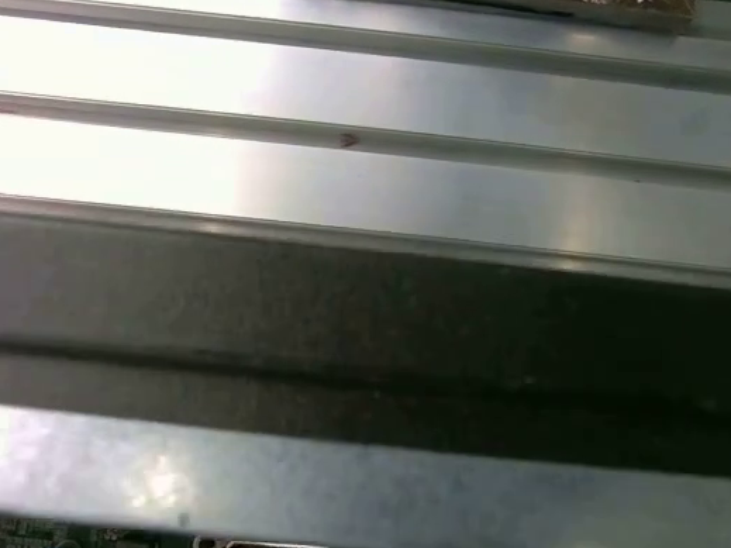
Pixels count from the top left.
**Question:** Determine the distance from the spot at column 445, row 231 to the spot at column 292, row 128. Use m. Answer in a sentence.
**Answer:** The real-world distance between the spot at column 445, row 231 and the spot at column 292, row 128 is approximately 0.072 m.

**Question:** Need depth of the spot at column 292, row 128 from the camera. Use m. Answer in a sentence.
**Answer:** Relative to the camera, the spot at column 292, row 128 sits at a depth of 0.222 m.

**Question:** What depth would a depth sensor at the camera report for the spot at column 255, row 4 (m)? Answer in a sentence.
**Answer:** Relative to the camera, the spot at column 255, row 4 sits at a depth of 0.224 m.

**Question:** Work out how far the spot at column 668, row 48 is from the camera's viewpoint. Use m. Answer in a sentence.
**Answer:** In camera coordinates, the spot at column 668, row 48 has a depth of 0.226 m.

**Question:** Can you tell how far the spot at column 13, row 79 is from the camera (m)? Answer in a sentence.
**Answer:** Looking through the camera, the spot at column 13, row 79 is about 0.216 m away.

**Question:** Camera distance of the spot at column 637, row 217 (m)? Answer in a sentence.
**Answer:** Along the camera's viewing axis, the spot at column 637, row 217 is 0.217 m out.

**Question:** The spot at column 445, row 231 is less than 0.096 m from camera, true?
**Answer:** nope

